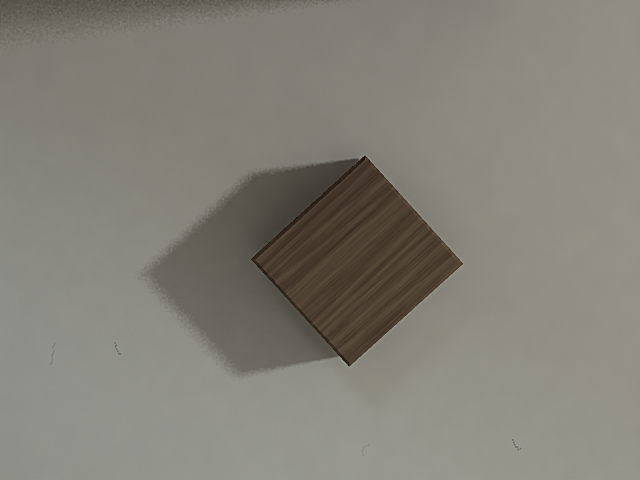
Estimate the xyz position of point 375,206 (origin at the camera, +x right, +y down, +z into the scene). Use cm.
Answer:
(1.6, -1.0, 31.1)

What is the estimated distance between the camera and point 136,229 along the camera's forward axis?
0.335 metres

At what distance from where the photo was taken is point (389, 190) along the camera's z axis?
31.1 centimetres

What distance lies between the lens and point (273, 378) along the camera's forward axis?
33.7 cm

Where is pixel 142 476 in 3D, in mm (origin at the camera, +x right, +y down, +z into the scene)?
(-56, 74, 338)

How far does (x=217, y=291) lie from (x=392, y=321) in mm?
58

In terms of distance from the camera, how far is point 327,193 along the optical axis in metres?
0.311

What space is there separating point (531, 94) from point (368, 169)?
0.061 meters

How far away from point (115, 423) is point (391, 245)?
4.14 inches

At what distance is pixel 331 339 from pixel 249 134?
0.070 meters

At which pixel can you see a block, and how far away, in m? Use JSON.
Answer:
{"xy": [357, 261], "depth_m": 0.312}

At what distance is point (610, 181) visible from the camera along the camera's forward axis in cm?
33.4

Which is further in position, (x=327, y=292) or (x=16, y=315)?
(x=16, y=315)

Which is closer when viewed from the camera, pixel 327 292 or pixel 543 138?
pixel 327 292

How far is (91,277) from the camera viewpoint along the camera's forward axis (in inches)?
13.21

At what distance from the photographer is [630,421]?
0.338 metres

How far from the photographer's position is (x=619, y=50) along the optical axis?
332 mm
